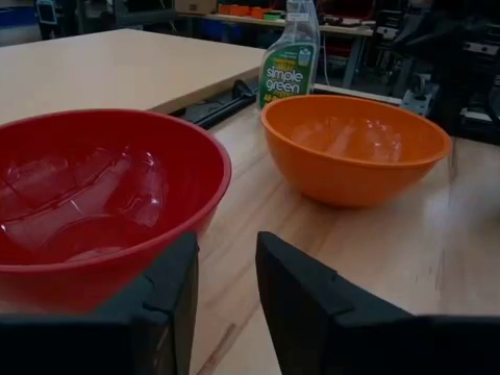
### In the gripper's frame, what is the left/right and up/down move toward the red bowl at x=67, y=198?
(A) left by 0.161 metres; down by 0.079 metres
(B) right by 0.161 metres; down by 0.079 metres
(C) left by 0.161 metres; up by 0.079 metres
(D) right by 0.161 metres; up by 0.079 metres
A

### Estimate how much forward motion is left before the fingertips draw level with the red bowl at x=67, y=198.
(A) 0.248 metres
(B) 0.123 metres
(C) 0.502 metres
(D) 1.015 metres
A

